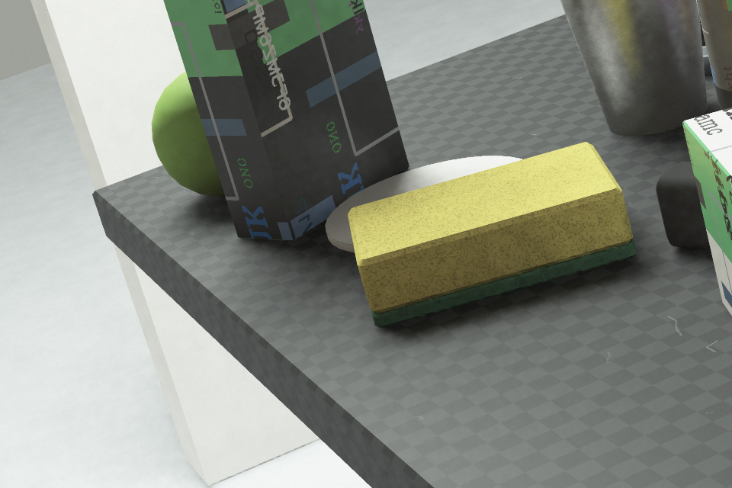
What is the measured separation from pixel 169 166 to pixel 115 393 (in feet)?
6.383

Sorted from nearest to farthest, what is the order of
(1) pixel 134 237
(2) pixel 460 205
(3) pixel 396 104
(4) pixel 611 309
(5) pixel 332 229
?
(4) pixel 611 309
(2) pixel 460 205
(5) pixel 332 229
(1) pixel 134 237
(3) pixel 396 104

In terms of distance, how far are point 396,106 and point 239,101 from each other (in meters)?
0.201

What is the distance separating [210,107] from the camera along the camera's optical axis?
0.903 metres

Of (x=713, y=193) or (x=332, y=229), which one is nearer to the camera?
(x=713, y=193)

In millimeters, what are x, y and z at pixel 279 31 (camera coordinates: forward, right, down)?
(893, -40, -99)

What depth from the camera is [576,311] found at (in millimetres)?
741

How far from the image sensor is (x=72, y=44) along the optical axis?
2299 millimetres

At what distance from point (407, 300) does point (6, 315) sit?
2672mm

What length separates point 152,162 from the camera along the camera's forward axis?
2369 millimetres

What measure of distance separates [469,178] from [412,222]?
0.046 m

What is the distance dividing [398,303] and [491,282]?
0.039 meters

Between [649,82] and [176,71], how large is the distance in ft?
4.945

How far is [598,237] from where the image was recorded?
771 millimetres

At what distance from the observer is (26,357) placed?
3.140 m

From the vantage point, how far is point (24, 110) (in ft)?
15.716

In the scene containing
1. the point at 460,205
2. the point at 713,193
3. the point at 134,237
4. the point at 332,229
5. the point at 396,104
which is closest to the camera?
the point at 713,193

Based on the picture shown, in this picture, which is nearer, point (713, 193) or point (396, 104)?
point (713, 193)

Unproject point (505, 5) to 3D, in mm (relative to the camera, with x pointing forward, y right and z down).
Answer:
(4462, 324, -555)

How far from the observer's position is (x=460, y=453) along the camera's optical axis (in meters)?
0.655

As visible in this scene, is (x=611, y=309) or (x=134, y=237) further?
(x=134, y=237)

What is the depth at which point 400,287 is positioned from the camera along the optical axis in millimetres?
772

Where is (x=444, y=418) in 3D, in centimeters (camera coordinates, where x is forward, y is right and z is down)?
(68.4, 2.8, 6.2)
